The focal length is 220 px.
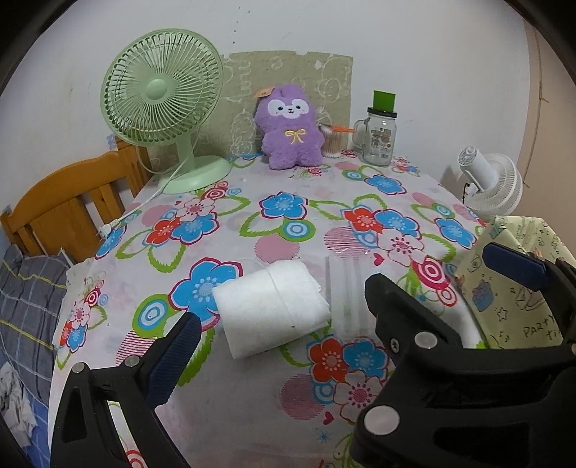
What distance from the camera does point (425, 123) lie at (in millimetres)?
548

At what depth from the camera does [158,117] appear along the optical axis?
0.261m

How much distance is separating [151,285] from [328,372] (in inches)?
8.42

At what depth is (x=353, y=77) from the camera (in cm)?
44.3

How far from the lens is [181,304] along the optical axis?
0.679ft

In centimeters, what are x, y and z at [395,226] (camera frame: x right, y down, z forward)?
(15.6, -3.8, 30.1)

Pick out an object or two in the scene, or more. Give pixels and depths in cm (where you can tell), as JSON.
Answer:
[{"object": "flowered tablecloth", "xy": [288, 224], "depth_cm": 30.5}, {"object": "clear plastic wrapper", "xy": [347, 292]}, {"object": "purple plush toy", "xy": [289, 127], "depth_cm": 41.3}, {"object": "yellow-green patterned bin", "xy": [518, 299]}, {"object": "folded white cloth", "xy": [272, 306], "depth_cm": 17.7}, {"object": "cotton swab pot", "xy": [331, 141], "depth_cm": 48.7}]

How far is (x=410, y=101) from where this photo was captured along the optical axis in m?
0.497

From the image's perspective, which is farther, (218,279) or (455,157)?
(455,157)

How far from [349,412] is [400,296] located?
4.75 inches

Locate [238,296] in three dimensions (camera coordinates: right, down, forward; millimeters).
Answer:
(-44, 38, 183)

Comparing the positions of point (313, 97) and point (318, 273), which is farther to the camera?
point (313, 97)

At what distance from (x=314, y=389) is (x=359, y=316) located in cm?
8.1

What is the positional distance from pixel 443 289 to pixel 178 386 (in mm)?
290

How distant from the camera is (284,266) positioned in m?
0.205

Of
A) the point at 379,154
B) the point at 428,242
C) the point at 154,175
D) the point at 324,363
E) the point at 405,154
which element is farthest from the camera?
the point at 405,154

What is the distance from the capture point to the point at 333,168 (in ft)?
1.500

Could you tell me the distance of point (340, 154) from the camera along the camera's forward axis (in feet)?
1.721
